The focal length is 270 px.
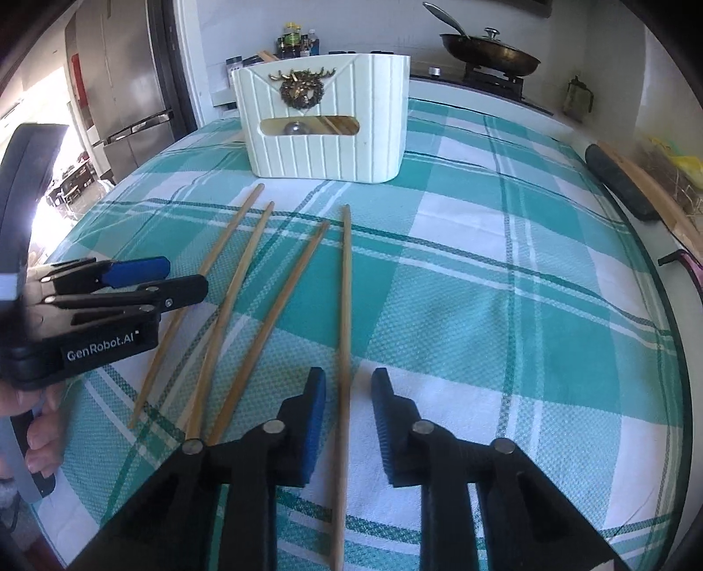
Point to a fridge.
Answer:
(119,88)

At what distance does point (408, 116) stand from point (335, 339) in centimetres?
44.8

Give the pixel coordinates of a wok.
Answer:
(488, 53)

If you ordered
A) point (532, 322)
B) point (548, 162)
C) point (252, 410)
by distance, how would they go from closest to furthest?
point (252, 410)
point (532, 322)
point (548, 162)

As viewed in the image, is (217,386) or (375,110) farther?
(375,110)

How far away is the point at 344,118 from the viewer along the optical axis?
188 mm

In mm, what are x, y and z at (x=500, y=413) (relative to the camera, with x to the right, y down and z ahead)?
(77, 55, 112)

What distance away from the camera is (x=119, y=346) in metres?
0.08

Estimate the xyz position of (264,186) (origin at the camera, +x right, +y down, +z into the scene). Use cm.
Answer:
(-8.3, -11.8, 24.5)

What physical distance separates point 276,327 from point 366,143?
17.1cm

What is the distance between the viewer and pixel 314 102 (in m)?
0.18

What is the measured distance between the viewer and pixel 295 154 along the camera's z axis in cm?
22.7

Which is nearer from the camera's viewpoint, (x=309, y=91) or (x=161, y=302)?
(x=161, y=302)

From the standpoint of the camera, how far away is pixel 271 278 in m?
0.17

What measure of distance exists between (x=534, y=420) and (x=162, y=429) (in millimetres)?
199

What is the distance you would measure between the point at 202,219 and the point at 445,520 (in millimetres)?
270

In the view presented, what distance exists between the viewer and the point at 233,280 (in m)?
0.17

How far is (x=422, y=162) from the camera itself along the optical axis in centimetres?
26.8

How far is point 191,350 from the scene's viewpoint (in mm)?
139
